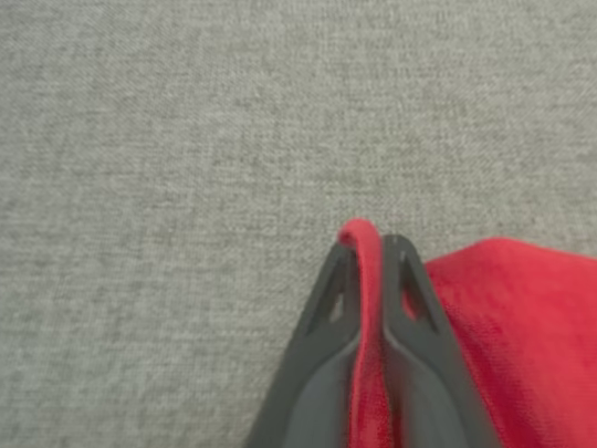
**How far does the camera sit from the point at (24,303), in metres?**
0.095m

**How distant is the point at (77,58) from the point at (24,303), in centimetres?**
6.0cm

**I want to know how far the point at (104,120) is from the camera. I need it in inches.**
4.6in

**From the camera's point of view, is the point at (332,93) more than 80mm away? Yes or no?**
Yes

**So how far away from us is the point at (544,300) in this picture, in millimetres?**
87mm

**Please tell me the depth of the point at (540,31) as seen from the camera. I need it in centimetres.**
12.4cm

